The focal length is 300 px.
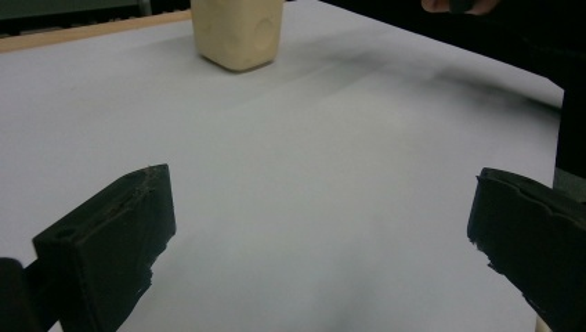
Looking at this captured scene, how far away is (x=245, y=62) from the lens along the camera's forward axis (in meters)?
0.339

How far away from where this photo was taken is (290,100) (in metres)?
0.317

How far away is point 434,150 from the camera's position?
284 millimetres

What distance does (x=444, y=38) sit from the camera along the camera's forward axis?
58.1 cm

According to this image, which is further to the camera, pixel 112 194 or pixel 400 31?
pixel 400 31

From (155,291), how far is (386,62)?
40.5cm

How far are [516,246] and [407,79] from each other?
0.362 m

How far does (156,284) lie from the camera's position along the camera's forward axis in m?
0.157

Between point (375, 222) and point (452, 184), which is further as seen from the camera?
point (452, 184)

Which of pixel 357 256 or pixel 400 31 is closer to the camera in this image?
pixel 357 256

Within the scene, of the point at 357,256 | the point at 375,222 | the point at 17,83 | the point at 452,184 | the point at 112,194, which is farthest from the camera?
the point at 17,83

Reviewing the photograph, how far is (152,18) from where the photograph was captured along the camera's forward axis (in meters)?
0.480

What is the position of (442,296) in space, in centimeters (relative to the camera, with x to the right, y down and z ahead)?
(8.7, 7.6, 17.4)

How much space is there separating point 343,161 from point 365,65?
216 millimetres

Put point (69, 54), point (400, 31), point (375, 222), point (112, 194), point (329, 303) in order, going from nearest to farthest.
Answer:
1. point (112, 194)
2. point (329, 303)
3. point (375, 222)
4. point (69, 54)
5. point (400, 31)

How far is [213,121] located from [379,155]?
15.2 centimetres

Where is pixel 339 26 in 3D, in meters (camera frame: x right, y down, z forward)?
(0.081, -0.244, 0.524)

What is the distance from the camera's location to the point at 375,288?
0.172 m

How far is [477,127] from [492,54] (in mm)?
322

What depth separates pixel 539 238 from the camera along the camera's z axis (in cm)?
6.8

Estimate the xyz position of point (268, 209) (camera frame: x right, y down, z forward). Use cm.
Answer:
(-1.7, 2.9, 20.5)

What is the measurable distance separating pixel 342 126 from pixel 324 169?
0.068 m

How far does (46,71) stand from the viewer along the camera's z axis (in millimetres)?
298
